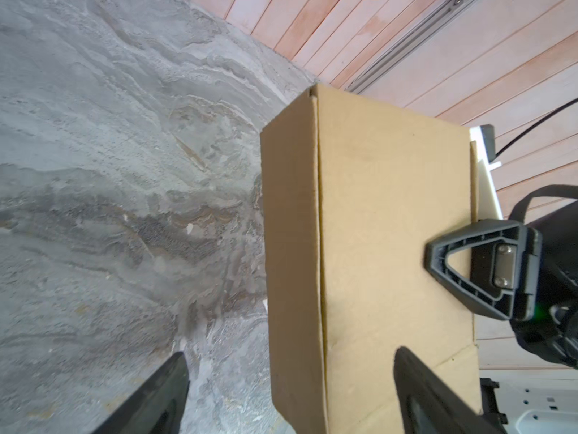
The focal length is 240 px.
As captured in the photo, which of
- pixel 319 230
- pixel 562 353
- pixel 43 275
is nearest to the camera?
pixel 319 230

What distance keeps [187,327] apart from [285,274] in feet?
0.556

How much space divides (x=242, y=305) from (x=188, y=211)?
122mm

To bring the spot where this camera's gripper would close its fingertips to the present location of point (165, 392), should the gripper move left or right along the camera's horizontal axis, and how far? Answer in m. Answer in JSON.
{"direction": "left", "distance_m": 0.039}

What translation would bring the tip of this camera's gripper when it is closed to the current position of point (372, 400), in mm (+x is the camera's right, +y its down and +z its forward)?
(44, 36, 31)

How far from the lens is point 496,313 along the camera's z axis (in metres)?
0.163

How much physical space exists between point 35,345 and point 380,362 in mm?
229

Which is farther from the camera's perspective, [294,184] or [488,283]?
[488,283]

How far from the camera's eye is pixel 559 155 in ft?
1.826

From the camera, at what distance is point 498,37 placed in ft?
1.975

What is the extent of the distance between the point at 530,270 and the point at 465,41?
2.357 ft

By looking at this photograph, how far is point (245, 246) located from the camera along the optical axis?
1.062 ft

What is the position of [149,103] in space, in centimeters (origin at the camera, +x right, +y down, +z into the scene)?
(-16.8, -12.6, 29.7)

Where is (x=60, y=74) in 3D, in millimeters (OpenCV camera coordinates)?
(-221, -129, 240)

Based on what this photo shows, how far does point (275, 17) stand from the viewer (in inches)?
20.36

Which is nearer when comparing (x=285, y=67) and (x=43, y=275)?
(x=43, y=275)

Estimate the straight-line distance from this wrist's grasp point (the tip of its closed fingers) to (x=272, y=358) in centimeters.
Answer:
5.4

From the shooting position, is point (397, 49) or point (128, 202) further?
point (397, 49)

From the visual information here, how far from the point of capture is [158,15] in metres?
0.358

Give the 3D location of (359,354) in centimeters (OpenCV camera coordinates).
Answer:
(3.5, 6.4, 11.9)

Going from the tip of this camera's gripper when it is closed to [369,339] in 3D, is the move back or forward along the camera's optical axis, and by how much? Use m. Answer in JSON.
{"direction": "forward", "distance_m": 0.031}

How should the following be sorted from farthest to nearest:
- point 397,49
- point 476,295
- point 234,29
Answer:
1. point 397,49
2. point 234,29
3. point 476,295

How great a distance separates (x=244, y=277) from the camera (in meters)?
0.306

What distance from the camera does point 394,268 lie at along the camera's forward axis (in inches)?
5.30

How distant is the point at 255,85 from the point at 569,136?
2.292 feet

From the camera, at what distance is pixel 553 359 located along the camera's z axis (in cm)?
24.0

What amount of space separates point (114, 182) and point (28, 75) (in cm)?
10.9
